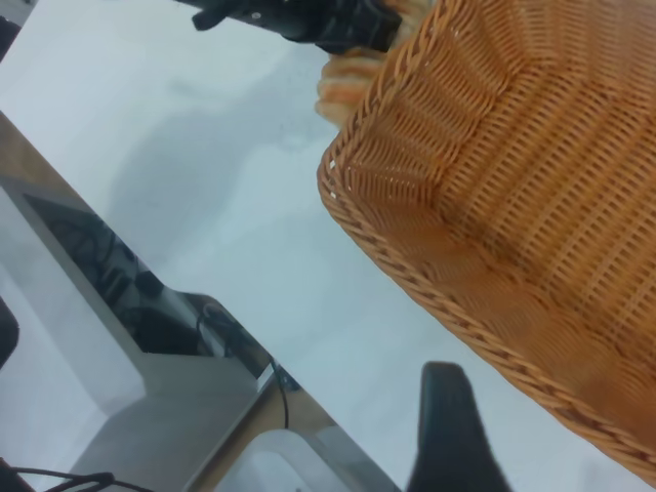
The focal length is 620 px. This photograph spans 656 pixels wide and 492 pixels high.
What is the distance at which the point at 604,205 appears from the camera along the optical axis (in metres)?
0.379

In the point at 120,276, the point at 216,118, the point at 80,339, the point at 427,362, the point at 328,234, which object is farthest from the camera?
the point at 120,276

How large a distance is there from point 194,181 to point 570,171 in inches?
12.34

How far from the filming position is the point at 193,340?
1.437 meters

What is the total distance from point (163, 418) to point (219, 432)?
0.746 feet

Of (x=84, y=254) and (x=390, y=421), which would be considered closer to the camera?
(x=390, y=421)

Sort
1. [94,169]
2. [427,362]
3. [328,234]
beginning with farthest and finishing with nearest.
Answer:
[94,169]
[328,234]
[427,362]

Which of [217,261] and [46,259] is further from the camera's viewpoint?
[46,259]

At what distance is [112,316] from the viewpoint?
3.797ft

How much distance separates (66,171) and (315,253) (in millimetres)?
312

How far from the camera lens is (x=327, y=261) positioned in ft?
1.556

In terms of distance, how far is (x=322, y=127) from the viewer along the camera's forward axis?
498mm

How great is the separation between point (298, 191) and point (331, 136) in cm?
5.0

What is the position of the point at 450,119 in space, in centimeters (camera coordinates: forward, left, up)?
(41.3, -8.4, 8.7)

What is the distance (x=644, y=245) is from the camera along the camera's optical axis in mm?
365

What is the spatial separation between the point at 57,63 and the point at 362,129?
452 mm

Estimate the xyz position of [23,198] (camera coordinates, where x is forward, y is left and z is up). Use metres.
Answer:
(1.370, 0.653, 0.115)

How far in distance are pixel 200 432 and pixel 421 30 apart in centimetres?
107.6

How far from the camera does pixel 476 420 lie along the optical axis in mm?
102

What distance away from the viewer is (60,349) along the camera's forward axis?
43.20 inches

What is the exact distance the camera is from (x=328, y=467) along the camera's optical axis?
78.7 centimetres

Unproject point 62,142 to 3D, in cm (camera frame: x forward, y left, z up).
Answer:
(65.0, 27.0, 11.2)

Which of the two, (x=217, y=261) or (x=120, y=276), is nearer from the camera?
(x=217, y=261)
